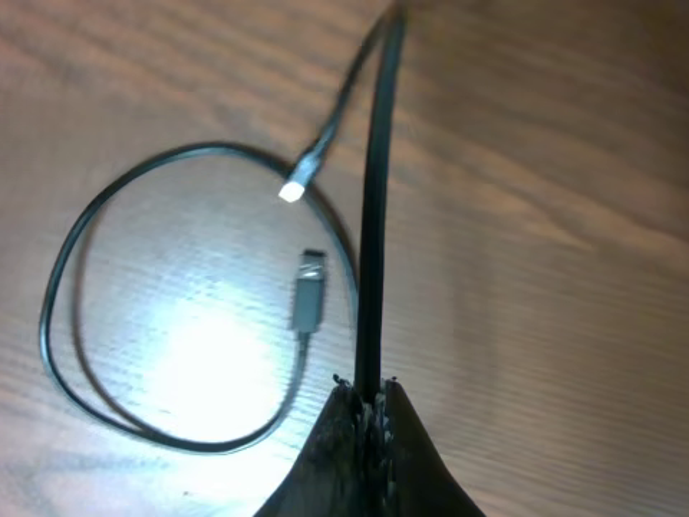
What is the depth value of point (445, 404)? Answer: Estimated at 10.2 in.
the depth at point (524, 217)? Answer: It's 9.4 in away.
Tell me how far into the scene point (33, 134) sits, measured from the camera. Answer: Around 9.0 in.
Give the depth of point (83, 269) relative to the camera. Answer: Around 9.5 in.
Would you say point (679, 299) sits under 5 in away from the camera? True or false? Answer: false
